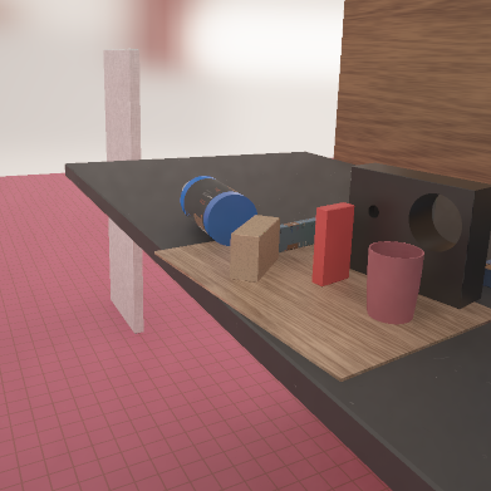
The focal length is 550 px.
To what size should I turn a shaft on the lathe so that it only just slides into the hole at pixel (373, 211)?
around 13 millimetres
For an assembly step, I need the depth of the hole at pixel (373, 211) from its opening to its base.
around 9 millimetres
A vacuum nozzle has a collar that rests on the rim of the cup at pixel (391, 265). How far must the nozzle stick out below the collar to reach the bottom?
around 57 millimetres
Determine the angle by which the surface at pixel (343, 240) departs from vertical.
around 0°
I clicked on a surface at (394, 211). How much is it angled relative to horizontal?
around 90°
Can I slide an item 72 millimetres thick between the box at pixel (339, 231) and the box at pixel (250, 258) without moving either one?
no
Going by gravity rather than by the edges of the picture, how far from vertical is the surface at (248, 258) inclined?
around 0°
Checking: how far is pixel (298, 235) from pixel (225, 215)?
around 89 millimetres
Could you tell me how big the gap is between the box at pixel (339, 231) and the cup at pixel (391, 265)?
around 55 millimetres
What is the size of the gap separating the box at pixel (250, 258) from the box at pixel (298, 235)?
around 15 millimetres
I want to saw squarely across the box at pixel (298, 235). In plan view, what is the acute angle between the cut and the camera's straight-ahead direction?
around 38°
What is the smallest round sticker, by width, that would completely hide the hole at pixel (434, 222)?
around 55 millimetres
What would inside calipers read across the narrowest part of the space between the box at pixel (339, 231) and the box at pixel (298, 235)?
around 86 millimetres
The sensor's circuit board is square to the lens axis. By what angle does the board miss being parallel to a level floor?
around 72°
